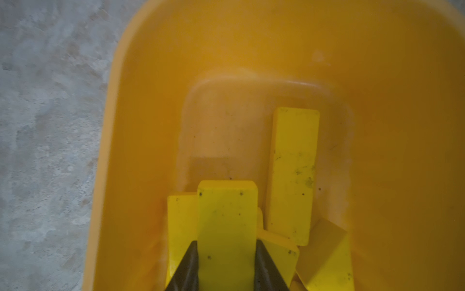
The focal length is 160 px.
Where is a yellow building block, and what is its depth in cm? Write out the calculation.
Position in the image: (294, 135)
Edges: (269, 174), (314, 178)
Size in pixels = √((314 − 269)² + (178 − 174)²) = 45 px
Physical size ≈ 3.1 cm
Depth = focal length × physical size ÷ size in pixels = 160 × 3.1 ÷ 45 = 11.0 cm
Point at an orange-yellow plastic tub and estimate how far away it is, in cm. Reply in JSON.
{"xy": [212, 62], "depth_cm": 12.0}
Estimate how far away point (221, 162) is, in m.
0.135
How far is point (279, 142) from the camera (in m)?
0.117
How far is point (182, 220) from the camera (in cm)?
10.7
